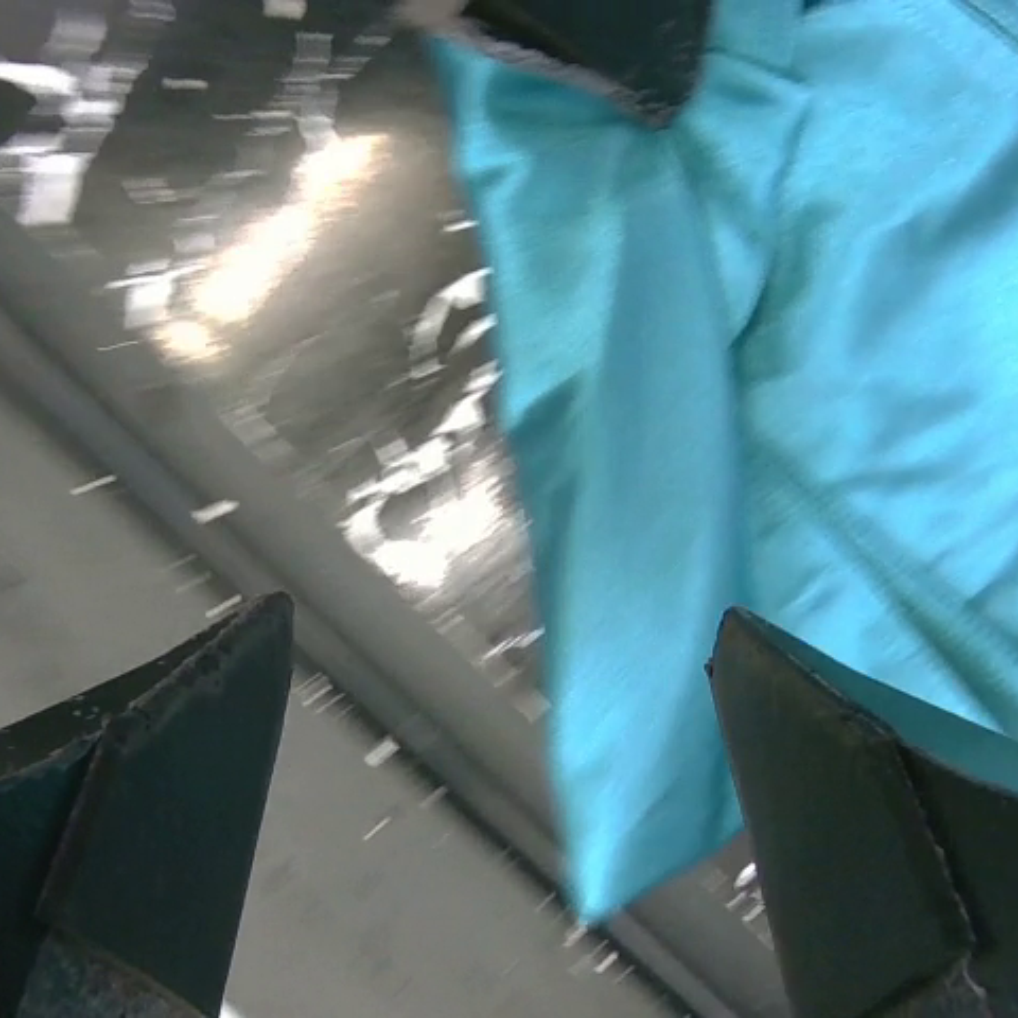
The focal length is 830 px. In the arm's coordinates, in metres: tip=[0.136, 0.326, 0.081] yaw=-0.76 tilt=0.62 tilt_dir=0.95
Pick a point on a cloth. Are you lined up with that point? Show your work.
Cloth: at (836, 327)
Where the gripper would land if lowered vertically: (518, 539)
Gap right in the image ≈ 0.074 m
Gap up in the image ≈ 0.050 m
Image right, in the arm's axes = (cos(yaw), sin(yaw)) = (cos(-0.76), sin(-0.76)) = (0.725, -0.689)
Image up, in the arm's axes = (-sin(yaw), cos(yaw)) = (0.689, 0.725)
Move = gap right × image right + gap up × image up = 0.074 × (0.725, -0.689) + 0.050 × (0.689, 0.725) = (0.088, -0.015) m
Goal = tip + move = (0.136, 0.326) + (0.088, -0.015) = (0.224, 0.311) m
Distance to move = √(0.088² + (-0.015)²) = 0.089 m
Lined up (within 0.02 m)? 0.089 ≥ 0.02, so no
